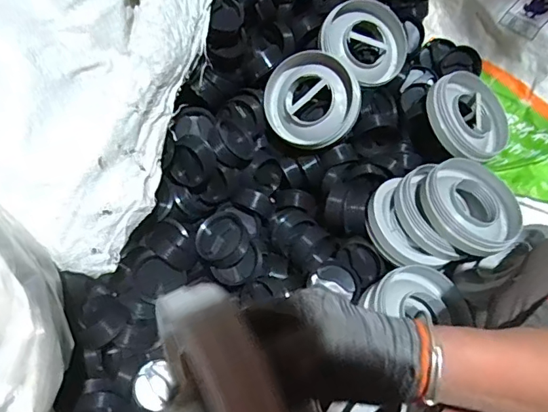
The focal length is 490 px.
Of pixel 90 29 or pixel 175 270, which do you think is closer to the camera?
pixel 90 29

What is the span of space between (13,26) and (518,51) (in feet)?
2.366

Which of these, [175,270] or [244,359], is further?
[175,270]

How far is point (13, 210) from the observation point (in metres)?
0.541

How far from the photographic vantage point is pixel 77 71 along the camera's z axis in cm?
56.4

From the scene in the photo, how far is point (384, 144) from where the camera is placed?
745mm

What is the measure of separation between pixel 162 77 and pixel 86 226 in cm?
20.0

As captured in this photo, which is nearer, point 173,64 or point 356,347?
point 356,347

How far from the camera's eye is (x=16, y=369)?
459 millimetres

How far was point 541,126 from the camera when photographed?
0.758m

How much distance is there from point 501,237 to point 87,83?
56.8cm

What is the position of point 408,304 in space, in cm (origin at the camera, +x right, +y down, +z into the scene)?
(17.5, 12.7, 63.3)

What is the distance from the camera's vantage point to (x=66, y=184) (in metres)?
0.539

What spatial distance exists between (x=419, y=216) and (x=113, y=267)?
1.274ft

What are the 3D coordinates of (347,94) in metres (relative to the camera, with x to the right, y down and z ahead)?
(0.104, -0.157, 0.691)

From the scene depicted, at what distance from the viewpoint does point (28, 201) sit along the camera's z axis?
540 millimetres

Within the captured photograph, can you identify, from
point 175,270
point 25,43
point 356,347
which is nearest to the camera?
point 356,347

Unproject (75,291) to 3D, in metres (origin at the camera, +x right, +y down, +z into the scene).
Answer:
(-0.252, 0.108, 0.618)

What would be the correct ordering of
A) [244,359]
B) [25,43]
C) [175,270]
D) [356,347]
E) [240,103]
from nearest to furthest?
1. [244,359]
2. [356,347]
3. [25,43]
4. [175,270]
5. [240,103]

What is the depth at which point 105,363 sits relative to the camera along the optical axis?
2.046 feet

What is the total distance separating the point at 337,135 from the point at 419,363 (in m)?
0.435

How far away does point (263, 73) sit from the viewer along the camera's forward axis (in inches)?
28.23

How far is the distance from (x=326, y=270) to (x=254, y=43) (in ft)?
1.308
